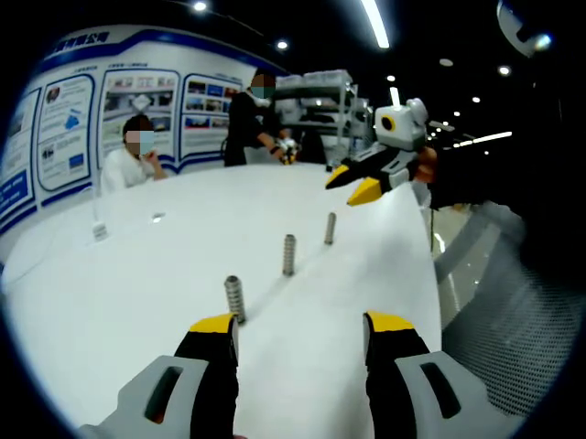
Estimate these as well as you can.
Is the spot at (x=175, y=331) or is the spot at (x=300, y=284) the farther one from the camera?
the spot at (x=300, y=284)
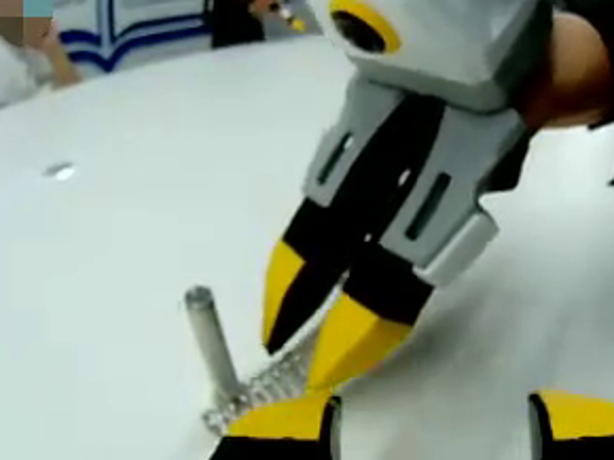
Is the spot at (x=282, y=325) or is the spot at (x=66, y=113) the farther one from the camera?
the spot at (x=66, y=113)
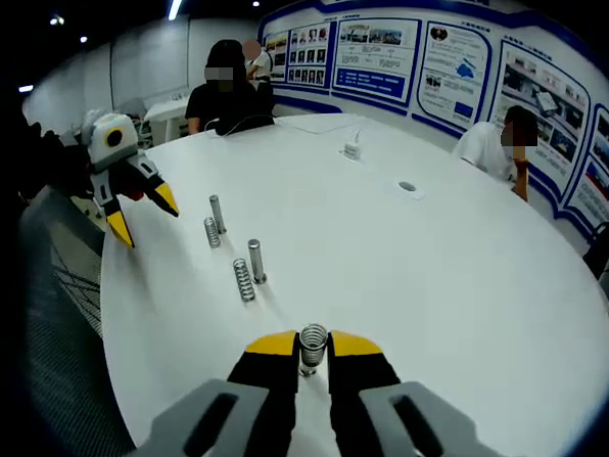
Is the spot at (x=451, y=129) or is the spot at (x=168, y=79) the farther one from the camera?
the spot at (x=168, y=79)
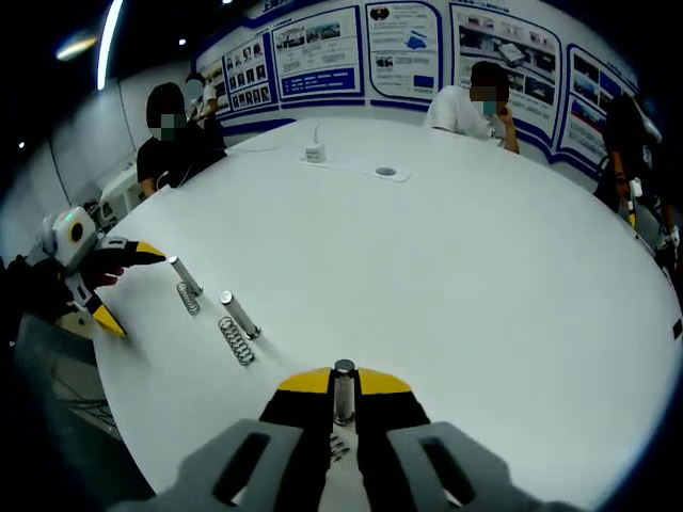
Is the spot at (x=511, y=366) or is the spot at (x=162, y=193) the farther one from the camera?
the spot at (x=162, y=193)
